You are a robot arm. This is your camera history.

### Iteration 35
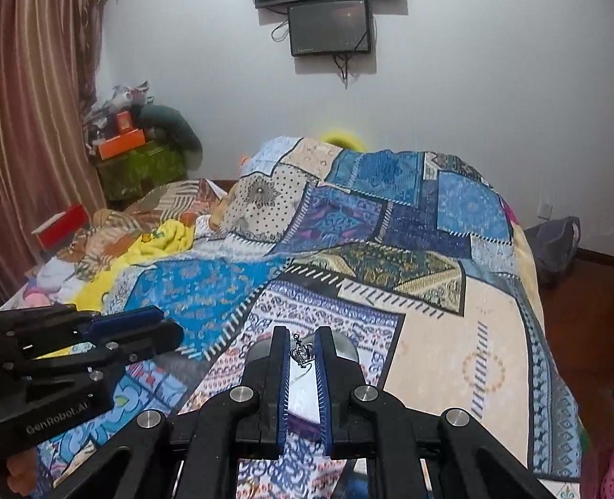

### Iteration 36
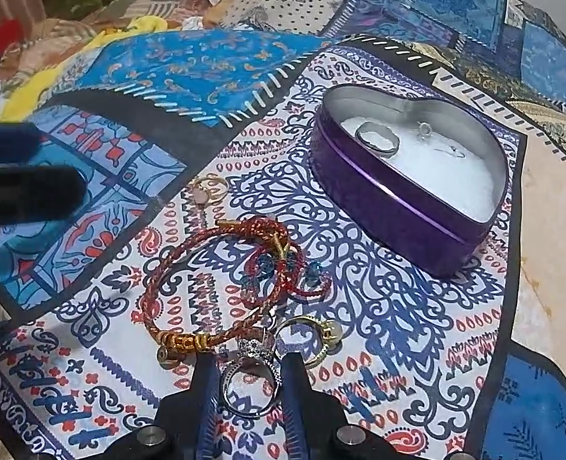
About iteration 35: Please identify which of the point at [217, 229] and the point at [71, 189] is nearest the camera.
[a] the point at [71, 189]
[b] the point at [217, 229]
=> [b] the point at [217, 229]
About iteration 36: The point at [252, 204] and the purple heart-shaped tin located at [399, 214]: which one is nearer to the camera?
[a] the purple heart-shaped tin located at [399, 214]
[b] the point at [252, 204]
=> [a] the purple heart-shaped tin located at [399, 214]

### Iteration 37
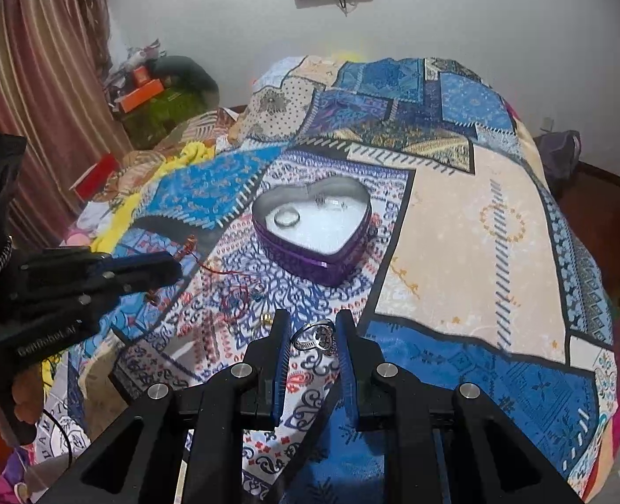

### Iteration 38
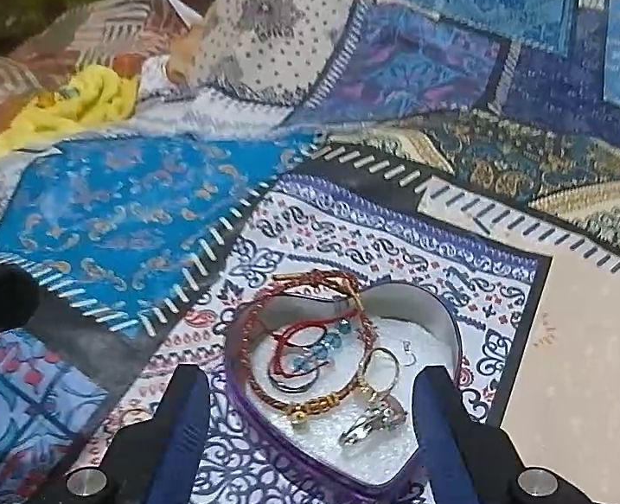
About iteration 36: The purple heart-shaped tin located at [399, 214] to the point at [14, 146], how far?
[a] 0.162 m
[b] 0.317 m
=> [a] 0.162 m
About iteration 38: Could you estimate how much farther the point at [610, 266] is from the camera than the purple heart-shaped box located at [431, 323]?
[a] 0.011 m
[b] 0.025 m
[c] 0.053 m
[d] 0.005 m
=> [c] 0.053 m
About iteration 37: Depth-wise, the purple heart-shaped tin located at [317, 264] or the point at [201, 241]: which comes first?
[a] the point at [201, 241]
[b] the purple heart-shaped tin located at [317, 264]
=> [b] the purple heart-shaped tin located at [317, 264]
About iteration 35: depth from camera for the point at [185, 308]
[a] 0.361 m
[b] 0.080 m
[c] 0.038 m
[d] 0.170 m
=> [a] 0.361 m
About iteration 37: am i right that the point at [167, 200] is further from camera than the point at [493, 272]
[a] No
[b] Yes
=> [b] Yes
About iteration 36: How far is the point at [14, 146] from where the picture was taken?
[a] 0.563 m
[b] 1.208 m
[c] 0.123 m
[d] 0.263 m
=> [c] 0.123 m
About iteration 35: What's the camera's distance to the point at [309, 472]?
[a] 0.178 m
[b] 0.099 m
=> [a] 0.178 m
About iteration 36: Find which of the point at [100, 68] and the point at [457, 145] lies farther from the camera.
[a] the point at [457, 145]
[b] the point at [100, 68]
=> [b] the point at [100, 68]
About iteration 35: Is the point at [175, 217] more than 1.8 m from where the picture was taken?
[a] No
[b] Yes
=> [a] No
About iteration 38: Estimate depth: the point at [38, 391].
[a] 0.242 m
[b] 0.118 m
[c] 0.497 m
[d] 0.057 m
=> [a] 0.242 m
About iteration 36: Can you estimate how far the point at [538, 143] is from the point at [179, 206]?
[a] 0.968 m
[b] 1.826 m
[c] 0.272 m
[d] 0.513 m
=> [c] 0.272 m
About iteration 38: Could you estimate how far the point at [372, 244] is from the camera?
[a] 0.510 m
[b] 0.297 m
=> [b] 0.297 m
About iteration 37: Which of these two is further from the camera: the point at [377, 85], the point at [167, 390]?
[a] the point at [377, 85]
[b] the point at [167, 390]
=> [a] the point at [377, 85]
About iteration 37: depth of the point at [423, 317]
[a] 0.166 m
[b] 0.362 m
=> [a] 0.166 m
